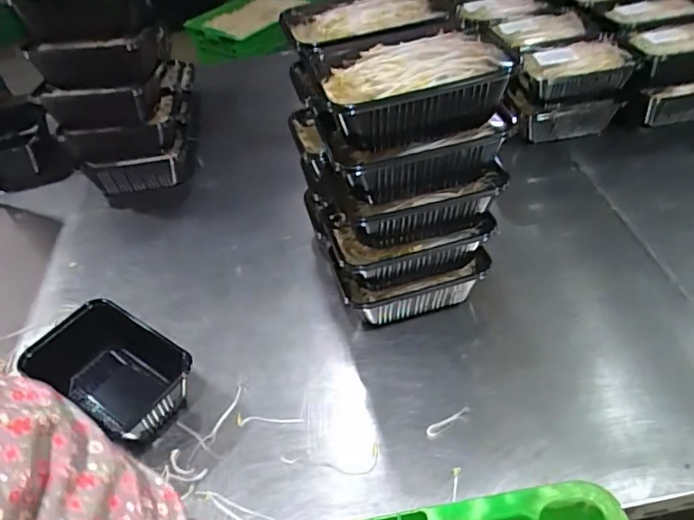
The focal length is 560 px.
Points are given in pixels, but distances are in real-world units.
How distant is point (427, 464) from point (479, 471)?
52 millimetres

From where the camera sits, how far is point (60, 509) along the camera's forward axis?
1.034 feet

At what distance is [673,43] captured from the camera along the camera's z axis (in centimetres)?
87.8

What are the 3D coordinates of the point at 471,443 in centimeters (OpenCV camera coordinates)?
(12.8, 18.9, 57.0)

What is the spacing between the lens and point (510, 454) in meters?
0.559

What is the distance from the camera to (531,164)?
37.90 inches

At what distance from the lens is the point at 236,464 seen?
0.578m

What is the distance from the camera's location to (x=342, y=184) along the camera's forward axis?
2.063 ft

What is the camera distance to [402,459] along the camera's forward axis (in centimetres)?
56.2

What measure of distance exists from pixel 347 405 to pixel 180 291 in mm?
306

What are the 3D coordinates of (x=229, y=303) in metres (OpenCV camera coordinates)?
(-0.159, 0.059, 0.753)

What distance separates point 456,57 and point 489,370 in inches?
13.38

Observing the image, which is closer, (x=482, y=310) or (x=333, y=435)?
(x=333, y=435)

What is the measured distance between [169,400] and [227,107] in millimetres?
741

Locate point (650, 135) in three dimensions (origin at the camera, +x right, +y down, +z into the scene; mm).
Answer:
(518, -212, 950)

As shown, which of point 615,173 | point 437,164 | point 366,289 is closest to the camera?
point 437,164

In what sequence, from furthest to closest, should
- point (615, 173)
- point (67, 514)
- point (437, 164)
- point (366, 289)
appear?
point (615, 173)
point (366, 289)
point (437, 164)
point (67, 514)

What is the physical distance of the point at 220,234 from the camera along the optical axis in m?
0.863

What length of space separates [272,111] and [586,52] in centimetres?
56.6

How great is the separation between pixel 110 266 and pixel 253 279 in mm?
215

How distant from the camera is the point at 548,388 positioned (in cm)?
60.8

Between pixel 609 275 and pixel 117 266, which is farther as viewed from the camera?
pixel 117 266

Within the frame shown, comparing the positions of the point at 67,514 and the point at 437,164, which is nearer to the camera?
the point at 67,514
